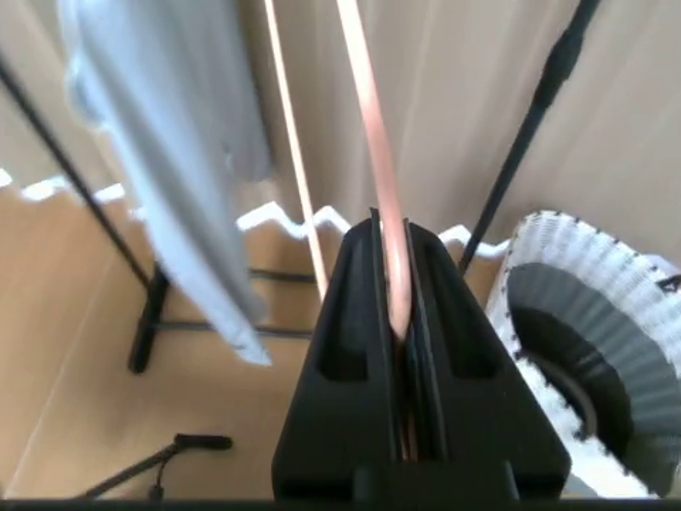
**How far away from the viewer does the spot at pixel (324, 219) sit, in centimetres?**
approximately 130.0 centimetres

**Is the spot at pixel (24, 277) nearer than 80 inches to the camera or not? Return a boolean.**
true

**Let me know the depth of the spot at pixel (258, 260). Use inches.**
approximately 48.2 inches

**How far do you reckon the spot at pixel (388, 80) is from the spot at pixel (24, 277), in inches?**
approximately 39.3 inches

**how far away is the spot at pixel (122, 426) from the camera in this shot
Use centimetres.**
approximately 102.5 centimetres

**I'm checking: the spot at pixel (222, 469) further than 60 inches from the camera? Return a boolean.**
false

